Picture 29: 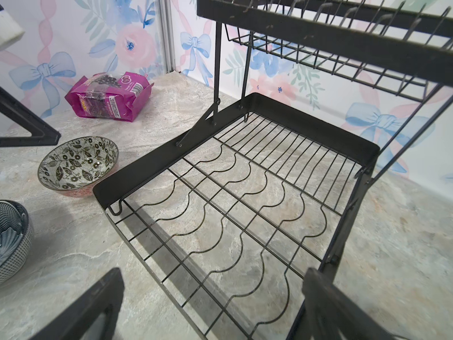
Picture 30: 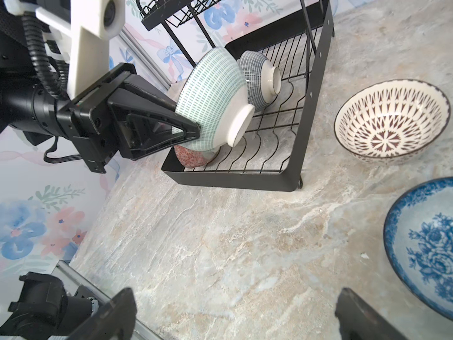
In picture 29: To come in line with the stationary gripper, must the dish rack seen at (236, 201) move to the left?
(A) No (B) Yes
B
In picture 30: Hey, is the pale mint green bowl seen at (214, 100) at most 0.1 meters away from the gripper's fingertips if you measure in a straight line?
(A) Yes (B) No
B
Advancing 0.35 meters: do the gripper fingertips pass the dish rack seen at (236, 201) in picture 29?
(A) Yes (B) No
A
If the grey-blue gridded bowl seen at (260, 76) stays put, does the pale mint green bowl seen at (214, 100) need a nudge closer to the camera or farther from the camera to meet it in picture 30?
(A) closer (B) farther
B
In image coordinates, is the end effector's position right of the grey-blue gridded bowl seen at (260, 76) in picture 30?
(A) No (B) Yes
A
